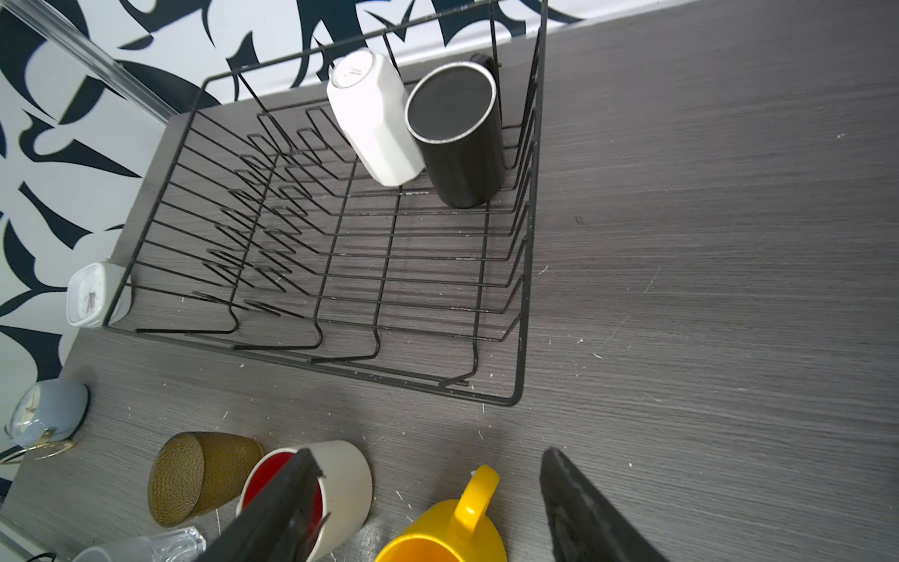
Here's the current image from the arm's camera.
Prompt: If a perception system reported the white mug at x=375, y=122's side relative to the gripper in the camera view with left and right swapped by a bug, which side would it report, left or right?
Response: Right.

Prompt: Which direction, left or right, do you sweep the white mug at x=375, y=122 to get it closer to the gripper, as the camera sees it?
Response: Right.

